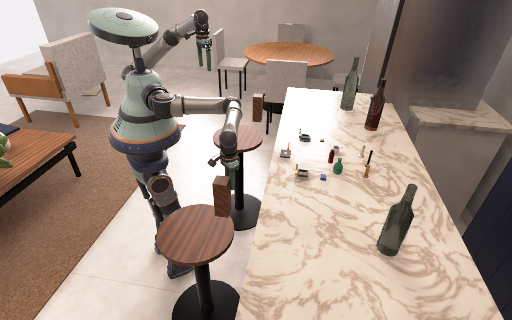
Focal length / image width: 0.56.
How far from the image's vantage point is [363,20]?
472.1 centimetres

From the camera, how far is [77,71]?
11.557 feet

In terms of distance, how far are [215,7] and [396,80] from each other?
3.920m

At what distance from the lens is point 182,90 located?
4803mm

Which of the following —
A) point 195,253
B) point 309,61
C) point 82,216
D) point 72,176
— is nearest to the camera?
point 195,253

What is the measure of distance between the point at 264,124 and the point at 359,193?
2631mm

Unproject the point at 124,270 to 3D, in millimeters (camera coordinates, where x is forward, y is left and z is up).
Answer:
(2049, 923, -775)

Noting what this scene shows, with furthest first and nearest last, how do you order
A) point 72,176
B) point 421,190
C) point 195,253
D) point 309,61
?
1. point 309,61
2. point 72,176
3. point 421,190
4. point 195,253

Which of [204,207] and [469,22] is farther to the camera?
[469,22]

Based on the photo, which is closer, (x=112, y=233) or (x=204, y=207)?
(x=204, y=207)

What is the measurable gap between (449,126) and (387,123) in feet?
1.418

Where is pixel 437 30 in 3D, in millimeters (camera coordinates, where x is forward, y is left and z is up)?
(1886, -1172, 836)

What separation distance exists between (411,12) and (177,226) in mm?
1909

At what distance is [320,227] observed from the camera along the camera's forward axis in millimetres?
1173

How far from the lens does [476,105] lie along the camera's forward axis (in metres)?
2.105

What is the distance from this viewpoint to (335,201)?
1.300m

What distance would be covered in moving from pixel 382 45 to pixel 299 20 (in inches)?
120.57

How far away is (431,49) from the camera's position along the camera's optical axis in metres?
1.953

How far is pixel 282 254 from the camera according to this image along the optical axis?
1063 millimetres

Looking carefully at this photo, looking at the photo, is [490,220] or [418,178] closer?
[418,178]

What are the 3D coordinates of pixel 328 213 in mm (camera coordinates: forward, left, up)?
(1238, -307, -227)

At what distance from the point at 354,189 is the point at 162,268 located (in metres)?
1.465

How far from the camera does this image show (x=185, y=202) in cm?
262.5
